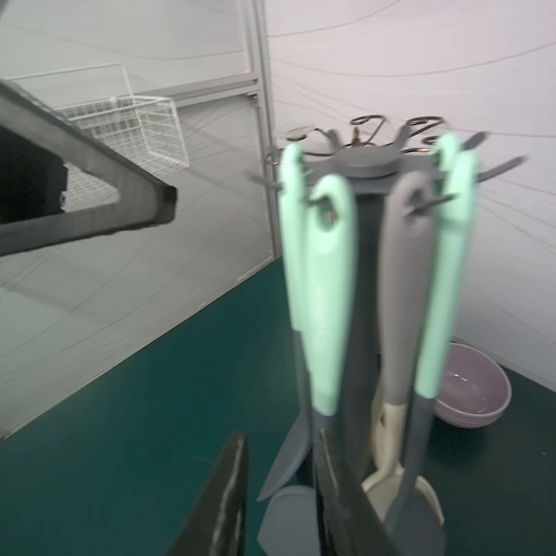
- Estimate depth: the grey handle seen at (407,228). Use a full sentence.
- In camera coordinates, the grey handle seen at (407,228) has a depth of 10.1 centimetres.
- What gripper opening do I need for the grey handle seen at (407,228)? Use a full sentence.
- The grey handle seen at (407,228) is roughly 2.0 centimetres across.
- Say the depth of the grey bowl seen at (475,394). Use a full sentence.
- The camera sees the grey bowl seen at (475,394) at a depth of 47.0 centimetres.
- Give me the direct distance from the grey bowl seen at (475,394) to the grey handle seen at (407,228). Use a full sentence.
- The distance from the grey bowl seen at (475,394) to the grey handle seen at (407,228) is 48.7 centimetres.
